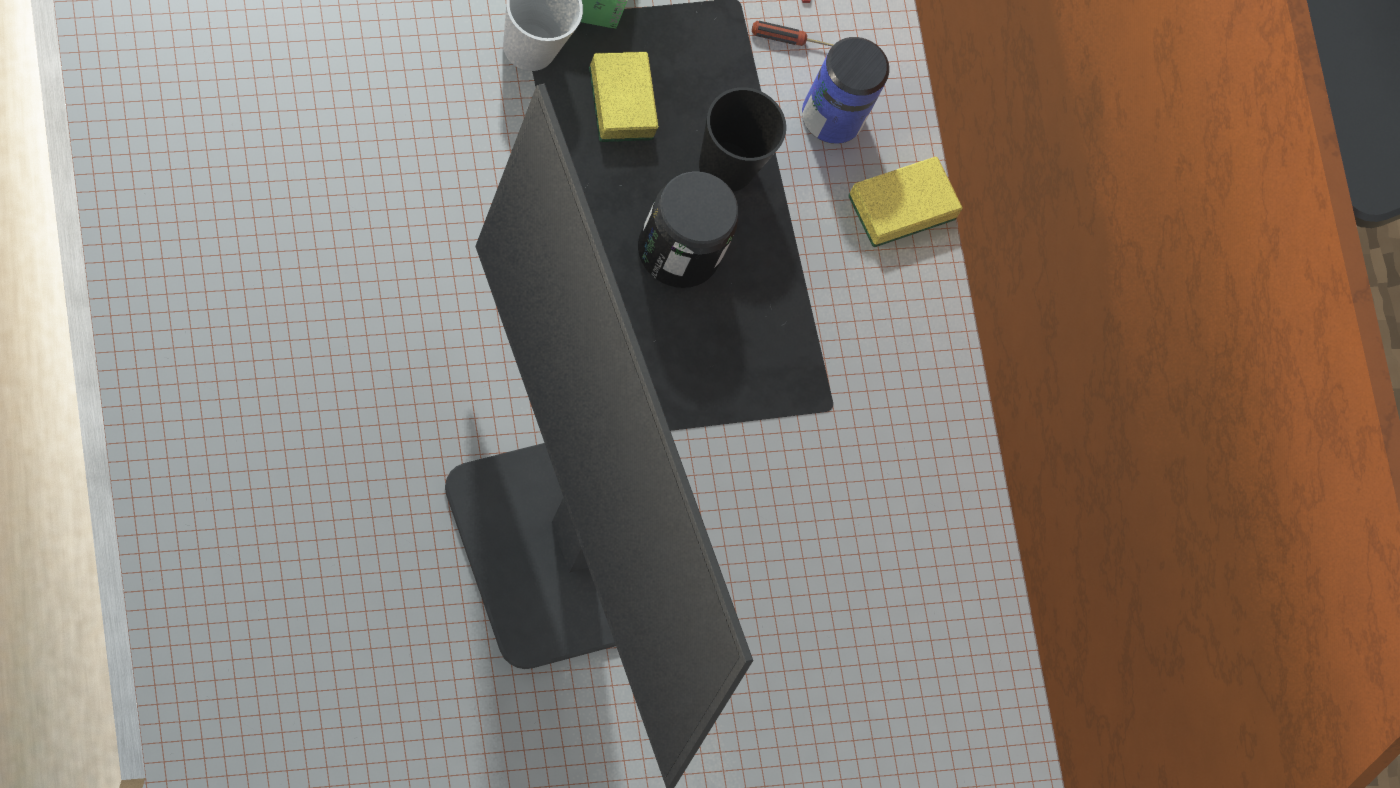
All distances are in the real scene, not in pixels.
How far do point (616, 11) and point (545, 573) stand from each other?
61.5 cm

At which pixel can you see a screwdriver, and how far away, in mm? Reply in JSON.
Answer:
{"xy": [782, 34], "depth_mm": 5068}

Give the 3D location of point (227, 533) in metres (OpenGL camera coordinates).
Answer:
(-0.459, -0.136, -4.749)

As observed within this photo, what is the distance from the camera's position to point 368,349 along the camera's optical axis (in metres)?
4.854

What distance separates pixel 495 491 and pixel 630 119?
1.413ft

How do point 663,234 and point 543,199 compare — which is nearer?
point 543,199

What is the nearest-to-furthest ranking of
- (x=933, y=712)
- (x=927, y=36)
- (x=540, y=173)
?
(x=540, y=173) → (x=933, y=712) → (x=927, y=36)

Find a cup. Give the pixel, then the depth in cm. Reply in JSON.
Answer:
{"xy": [538, 30], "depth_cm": 502.5}

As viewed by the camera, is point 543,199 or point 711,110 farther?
point 711,110

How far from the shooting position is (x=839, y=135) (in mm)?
5026

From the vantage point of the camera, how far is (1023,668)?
15.951 feet

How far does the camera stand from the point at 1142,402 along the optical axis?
5126mm

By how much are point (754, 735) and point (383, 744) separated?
366 mm

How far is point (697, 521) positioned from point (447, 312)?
0.633 metres

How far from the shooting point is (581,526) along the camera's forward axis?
4.679 meters

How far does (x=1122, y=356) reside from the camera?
5.178 meters

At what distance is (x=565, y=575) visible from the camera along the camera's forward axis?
15.720ft

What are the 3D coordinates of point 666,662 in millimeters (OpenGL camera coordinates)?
(-31, -248, -4520)

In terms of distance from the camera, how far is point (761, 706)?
4.790m
